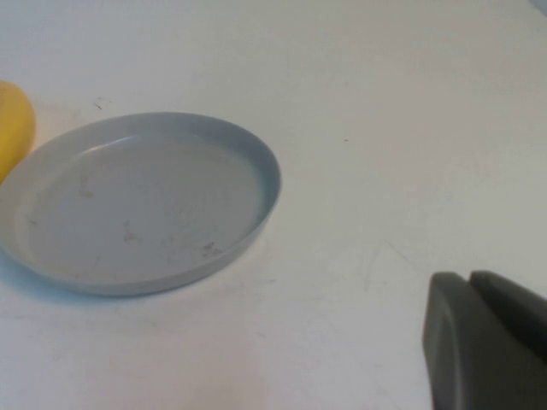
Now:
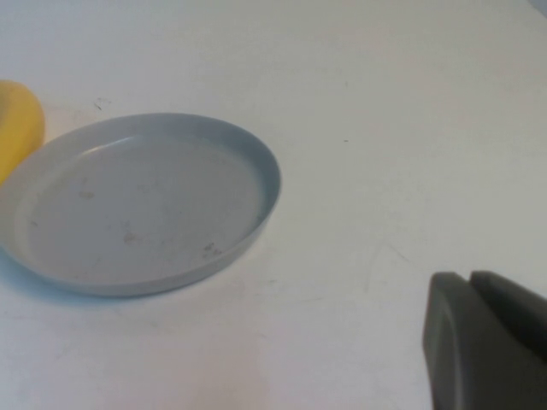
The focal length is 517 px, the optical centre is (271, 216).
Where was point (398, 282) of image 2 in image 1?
[398, 281]
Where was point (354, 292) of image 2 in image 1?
[354, 292]
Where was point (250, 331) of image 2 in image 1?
[250, 331]
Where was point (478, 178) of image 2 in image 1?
[478, 177]
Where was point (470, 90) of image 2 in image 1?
[470, 90]
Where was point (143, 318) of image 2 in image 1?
[142, 317]
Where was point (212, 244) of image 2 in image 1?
[211, 244]
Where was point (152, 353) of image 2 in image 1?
[151, 352]
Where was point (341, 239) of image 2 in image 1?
[341, 239]
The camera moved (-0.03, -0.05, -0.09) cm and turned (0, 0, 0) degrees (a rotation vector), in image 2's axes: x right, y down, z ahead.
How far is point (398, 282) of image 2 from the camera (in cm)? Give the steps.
Same point in image 1: (398, 281)
Lens distortion: small
With the camera's turn undone = (398, 281) rotated by (0, 0, 0) degrees = (398, 281)
Shift in y = 281 - 282 = -1 px, too small to triangulate
Estimated depth ≈ 31.1 cm
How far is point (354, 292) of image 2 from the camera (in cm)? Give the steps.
Same point in image 1: (354, 292)
Lens distortion: small
With the camera's turn undone = (354, 292) rotated by (0, 0, 0) degrees = (354, 292)
Shift in x = 354 - 354 = 0 px, too small to triangulate
Estimated depth ≈ 30.6 cm
